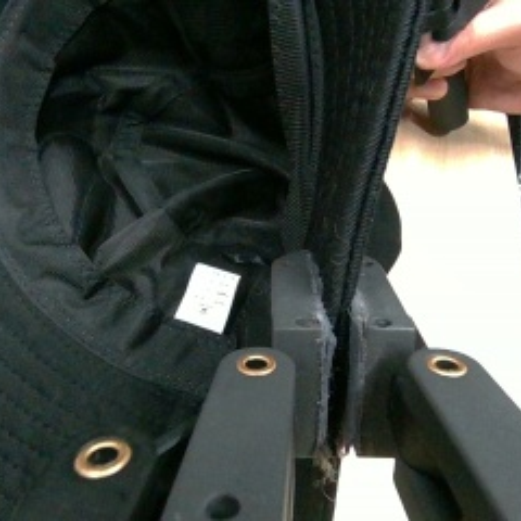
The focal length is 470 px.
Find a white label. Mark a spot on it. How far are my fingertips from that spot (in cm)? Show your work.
Where the fingertips would meet: pixel (320, 292), depth ≈ 11.4 cm
White label: pixel (205, 309), depth ≈ 21.0 cm
Forward = object depth − fingertip depth = 21.0 − 11.4 = 9.6 cm
Right of the fingertips ≈ -4.3 cm
Down from the fingertips ≈ 1.4 cm
Straight-line distance = √(forward² + right² + down²) = √(9.6² + (-4.3)² + 1.4²) = 10.6 cm
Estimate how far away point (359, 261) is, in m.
0.089
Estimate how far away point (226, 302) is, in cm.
21.3
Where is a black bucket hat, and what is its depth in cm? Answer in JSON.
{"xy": [79, 146], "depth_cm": 24.1}
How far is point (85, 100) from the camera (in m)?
0.246
